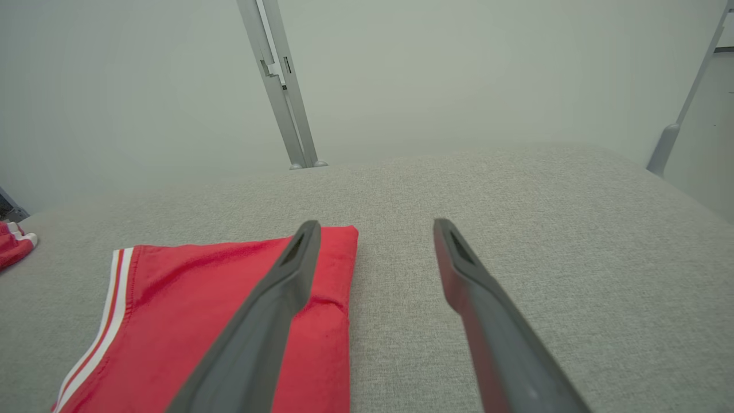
Question: What's the camera-distance offset of the spot at pixel (x=560, y=34) beyond the spot at pixel (x=270, y=285)?
[1] 11.9 centimetres
[2] 103.4 centimetres
[3] 24.5 centimetres
[4] 50.4 centimetres
Answer: [4] 50.4 centimetres

Question: the depth at the spot at pixel (x=132, y=27)?
[1] 27.0 centimetres
[2] 59.3 centimetres
[3] 40.0 centimetres
[4] 18.2 centimetres
Answer: [2] 59.3 centimetres

Question: Now find how far the spot at pixel (x=132, y=27) is from the spot at pixel (x=282, y=93).
[1] 22.6 centimetres
[2] 34.7 centimetres
Answer: [2] 34.7 centimetres

Question: For this image, determine the depth of the spot at pixel (x=387, y=95).
[1] 66.5 centimetres
[2] 122.7 centimetres
[3] 226.3 centimetres
Answer: [1] 66.5 centimetres

Question: Work out how far the spot at pixel (x=232, y=250) is from the camera's viewpoint.
[1] 8.2 centimetres
[2] 45.5 centimetres
[3] 25.7 centimetres
[4] 14.5 centimetres
Answer: [3] 25.7 centimetres

Question: For this image, determine the depth of the spot at pixel (x=282, y=93).
[1] 67.3 centimetres
[2] 111.6 centimetres
[3] 185.2 centimetres
Answer: [1] 67.3 centimetres

